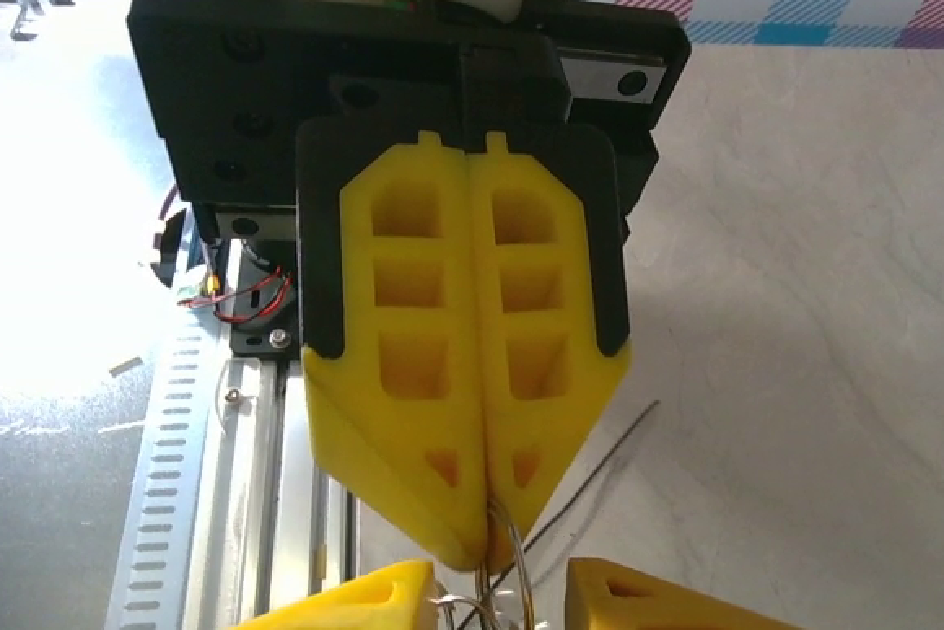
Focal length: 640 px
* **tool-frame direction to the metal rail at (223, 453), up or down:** down
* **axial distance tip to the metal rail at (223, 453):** 26.7 centimeters
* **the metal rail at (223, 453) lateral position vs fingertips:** 17.2 centimeters left
